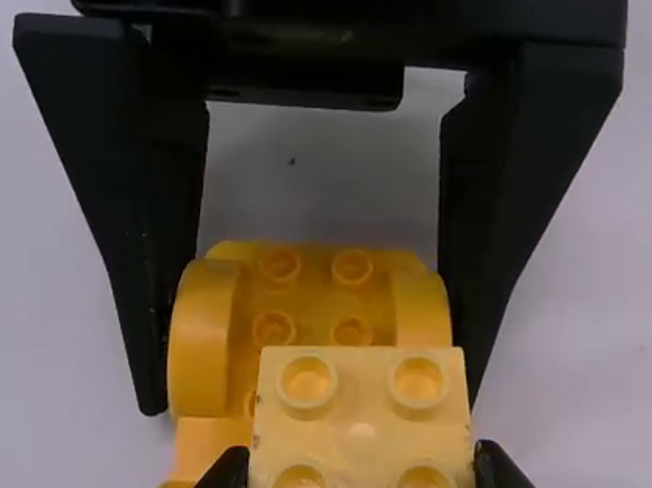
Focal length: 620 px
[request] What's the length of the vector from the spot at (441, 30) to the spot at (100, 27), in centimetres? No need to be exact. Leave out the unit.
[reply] 6
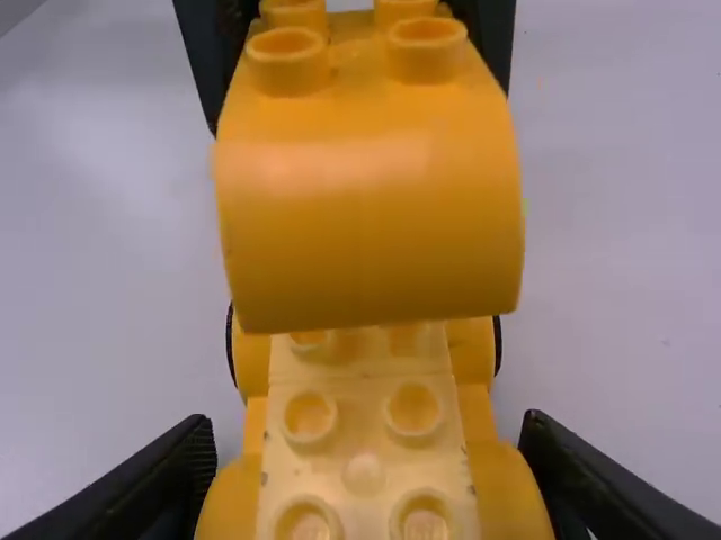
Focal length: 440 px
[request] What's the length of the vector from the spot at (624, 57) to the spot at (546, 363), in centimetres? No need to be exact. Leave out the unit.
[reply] 18
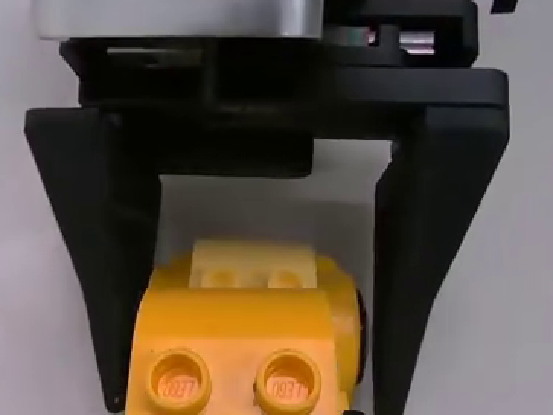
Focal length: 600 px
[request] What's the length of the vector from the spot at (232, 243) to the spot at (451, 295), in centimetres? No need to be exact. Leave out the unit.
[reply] 8
